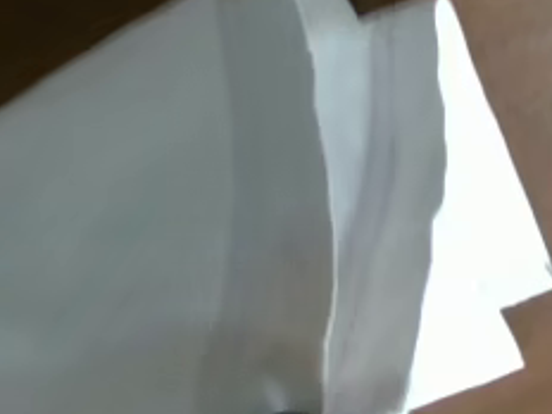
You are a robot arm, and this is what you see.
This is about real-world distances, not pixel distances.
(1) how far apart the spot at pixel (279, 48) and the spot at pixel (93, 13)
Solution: 6.9 centimetres.
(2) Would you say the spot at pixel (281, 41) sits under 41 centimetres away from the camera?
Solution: Yes.
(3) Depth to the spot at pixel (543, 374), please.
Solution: 31.5 centimetres.
